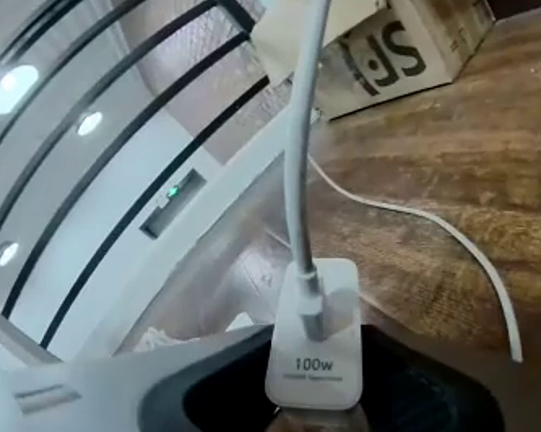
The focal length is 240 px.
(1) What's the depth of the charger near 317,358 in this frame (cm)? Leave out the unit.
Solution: 7.4
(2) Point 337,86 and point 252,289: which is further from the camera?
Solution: point 337,86
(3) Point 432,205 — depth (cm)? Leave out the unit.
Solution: 17.3
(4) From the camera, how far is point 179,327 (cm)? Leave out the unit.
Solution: 41.7
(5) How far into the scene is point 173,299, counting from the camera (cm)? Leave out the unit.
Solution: 56.4
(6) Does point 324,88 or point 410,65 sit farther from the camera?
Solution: point 324,88
